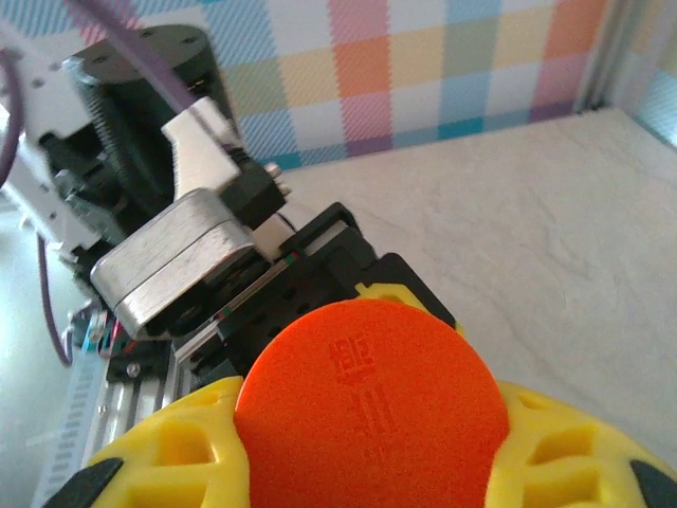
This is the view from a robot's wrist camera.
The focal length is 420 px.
Depth estimate for the spot at pixel [421, 358], please. (Unit: m) A rough figure will do. Number only. 0.08
Find the distance between the spot at pixel [638, 28] and the spot at pixel [439, 272]. (Unit: m) A rough figure will do. Number only. 0.53
Camera-to-spot at pixel [382, 387] range in m? A rough figure will do. Number only. 0.08
From where the camera stands, is the spot at pixel [472, 80] or the spot at pixel [439, 272] closer? spot at pixel [439, 272]
